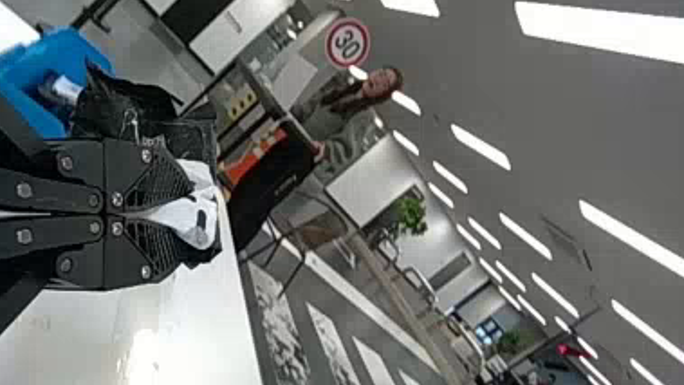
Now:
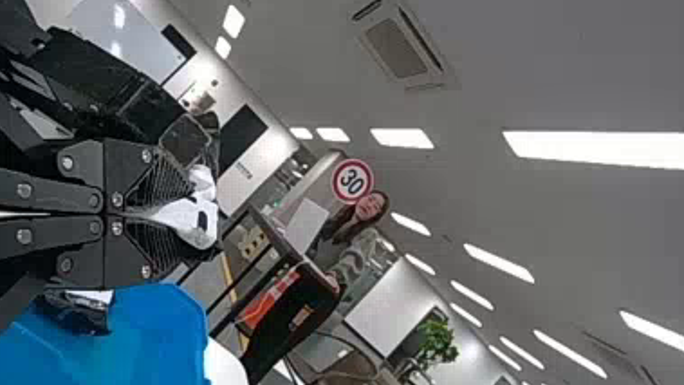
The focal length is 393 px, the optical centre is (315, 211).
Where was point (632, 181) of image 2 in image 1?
[630, 72]
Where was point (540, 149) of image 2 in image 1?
[546, 26]
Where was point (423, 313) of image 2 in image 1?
[401, 190]
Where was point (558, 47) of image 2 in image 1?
out of view
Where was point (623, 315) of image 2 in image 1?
[581, 204]
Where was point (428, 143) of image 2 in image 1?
[434, 10]
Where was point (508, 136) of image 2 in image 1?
[518, 8]
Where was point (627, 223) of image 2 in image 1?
[611, 116]
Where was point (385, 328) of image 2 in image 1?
[363, 200]
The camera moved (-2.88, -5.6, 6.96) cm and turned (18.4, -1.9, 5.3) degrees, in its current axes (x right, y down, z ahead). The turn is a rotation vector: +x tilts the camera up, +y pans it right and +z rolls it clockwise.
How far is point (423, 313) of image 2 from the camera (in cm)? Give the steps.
Match in image 1: (401, 190)
Lens distortion: small
Without the rotation = (401, 190) rotated by (-18.4, 1.9, -5.3) degrees = (421, 310)
Disparity in y = 310 - 313 = -3 px, too small to triangulate
Depth ≈ 738.8 cm
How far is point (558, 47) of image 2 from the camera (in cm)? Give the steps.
Match in image 1: out of view, so can't triangulate
Depth ≈ 222.6 cm
